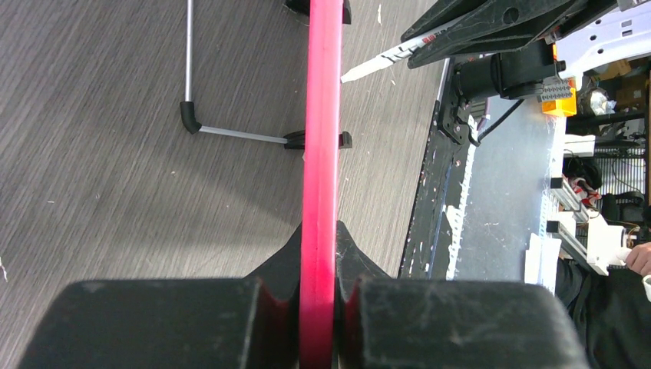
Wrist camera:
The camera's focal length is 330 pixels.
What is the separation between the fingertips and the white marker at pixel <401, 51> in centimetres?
The gap is 15.0 cm.
